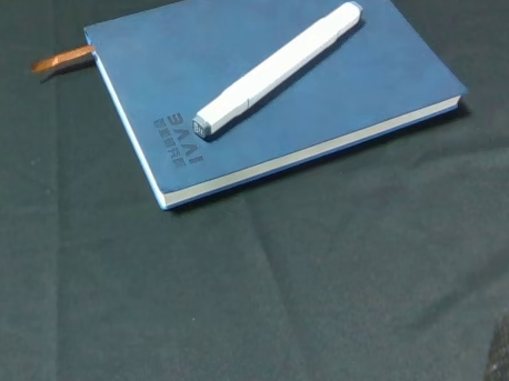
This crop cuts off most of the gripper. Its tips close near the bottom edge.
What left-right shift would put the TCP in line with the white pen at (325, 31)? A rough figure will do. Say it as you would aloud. right by nine centimetres
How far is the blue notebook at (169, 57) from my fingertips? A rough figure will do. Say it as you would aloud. thirty-five centimetres
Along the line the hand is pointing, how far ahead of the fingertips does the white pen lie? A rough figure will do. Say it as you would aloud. thirty-five centimetres
